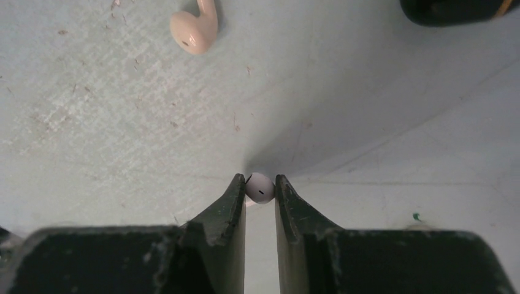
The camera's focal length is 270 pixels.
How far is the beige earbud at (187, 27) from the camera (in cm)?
10.3
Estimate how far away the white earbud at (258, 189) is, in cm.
15.0
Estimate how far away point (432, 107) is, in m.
0.128
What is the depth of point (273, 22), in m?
0.108
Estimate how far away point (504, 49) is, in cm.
11.2
